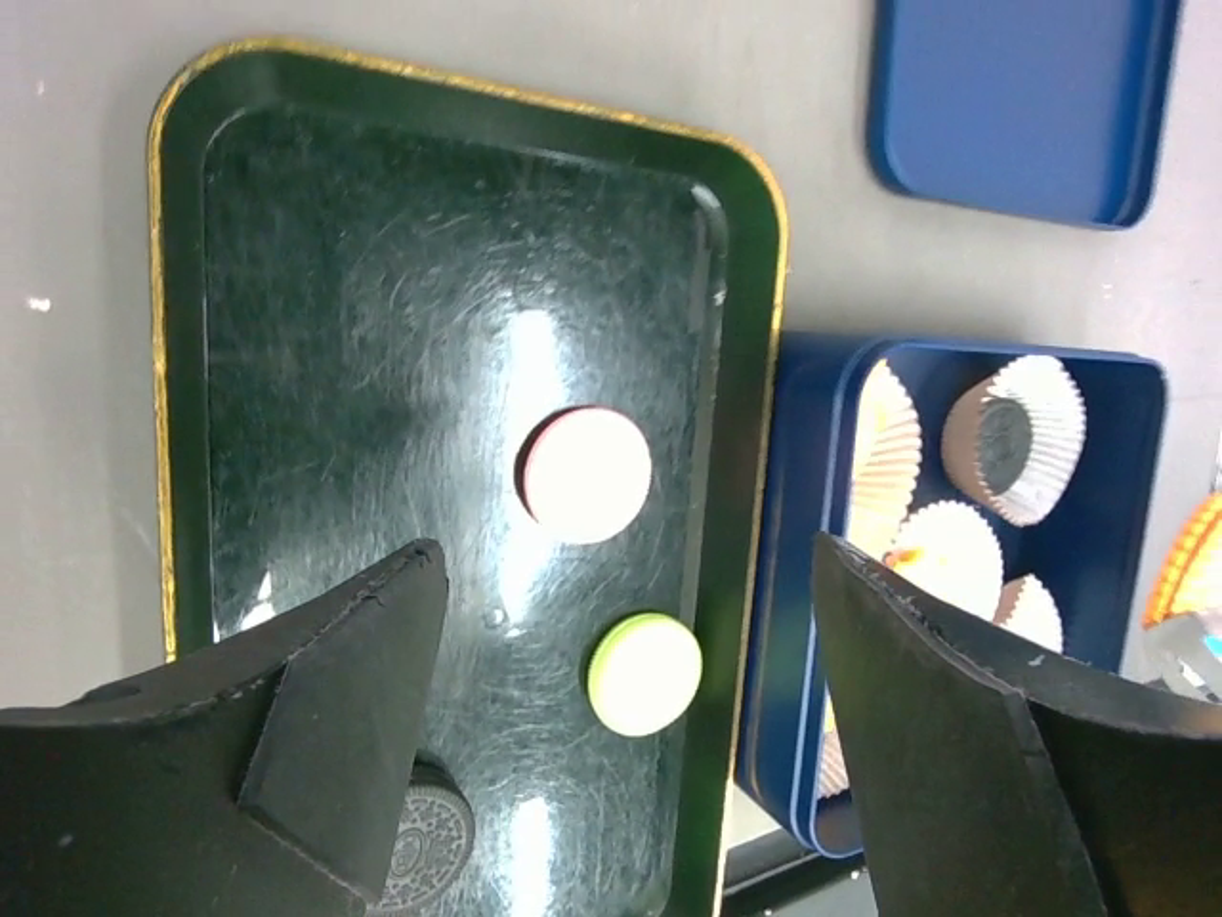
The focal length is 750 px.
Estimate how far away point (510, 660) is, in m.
0.249
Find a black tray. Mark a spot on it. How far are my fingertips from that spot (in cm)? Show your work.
Where the fingertips would meet: pixel (625, 556), depth ≈ 14.9 cm
Black tray: pixel (413, 262), depth ≈ 21.2 cm
Ahead = object depth − fingertip depth = 21.2 − 14.9 = 6.3 cm
Right of the fingertips ≈ -6.0 cm
Down from the fingertips ≈ -7.5 cm
Straight-line distance = √(ahead² + right² + down²) = √(6.3² + (-6.0)² + (-7.5)²) = 11.5 cm
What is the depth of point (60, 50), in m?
0.170
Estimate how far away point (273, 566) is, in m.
0.208
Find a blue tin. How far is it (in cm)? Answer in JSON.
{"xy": [1083, 549], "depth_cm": 34.0}
